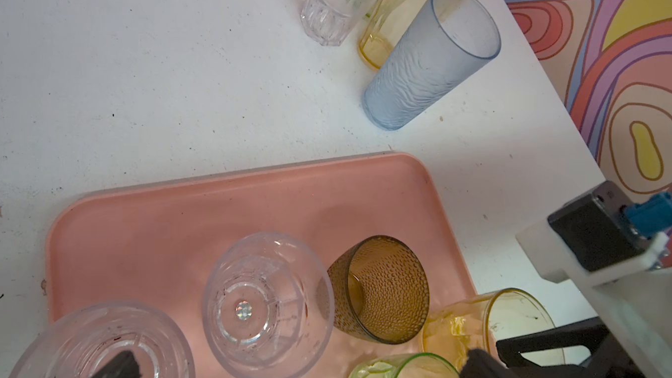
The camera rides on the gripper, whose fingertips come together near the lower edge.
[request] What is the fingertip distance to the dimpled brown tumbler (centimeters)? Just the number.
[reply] 22.5
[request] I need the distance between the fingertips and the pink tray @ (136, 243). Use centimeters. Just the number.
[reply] 22.1
